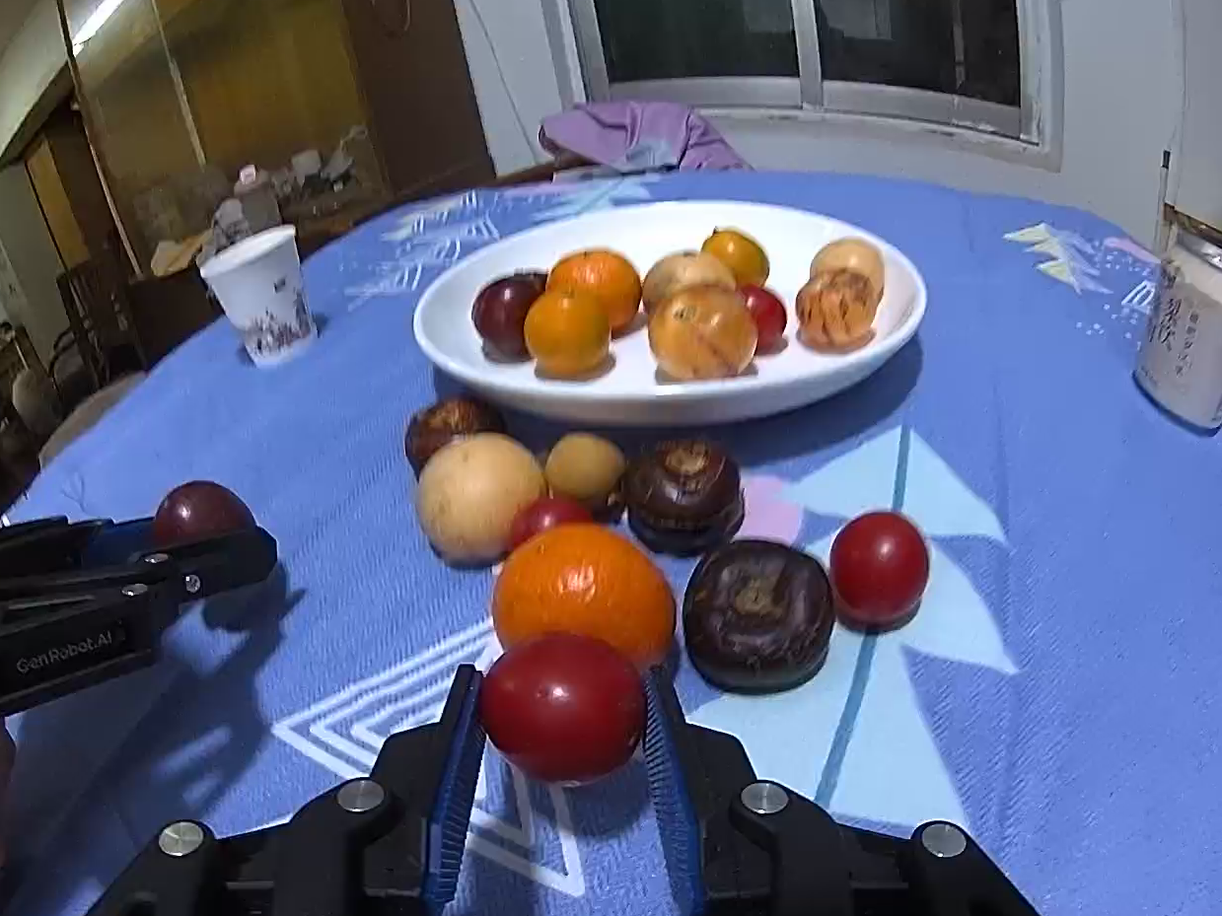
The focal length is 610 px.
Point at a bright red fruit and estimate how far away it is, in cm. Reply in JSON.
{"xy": [563, 709], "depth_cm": 10.4}
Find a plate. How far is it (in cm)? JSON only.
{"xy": [799, 375], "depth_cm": 18.8}
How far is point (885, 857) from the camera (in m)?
0.07
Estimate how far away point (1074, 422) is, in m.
0.20
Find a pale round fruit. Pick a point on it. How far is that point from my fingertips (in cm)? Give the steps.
Where the fingertips would meet: at (570, 697), depth ≈ 12.9 cm
Pale round fruit: at (475, 482), depth ≈ 19.2 cm
Forward = object depth - fingertip depth = 19.2 - 12.9 = 6.3 cm
Right of the fingertips ≈ -3.0 cm
Down from the fingertips ≈ -5.2 cm
Total distance = √(forward² + right² + down²) = √(6.3² + (-3.0)² + (-5.2)²) = 8.7 cm
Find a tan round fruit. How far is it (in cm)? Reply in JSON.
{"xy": [700, 268], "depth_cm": 25.7}
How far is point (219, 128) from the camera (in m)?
1.27
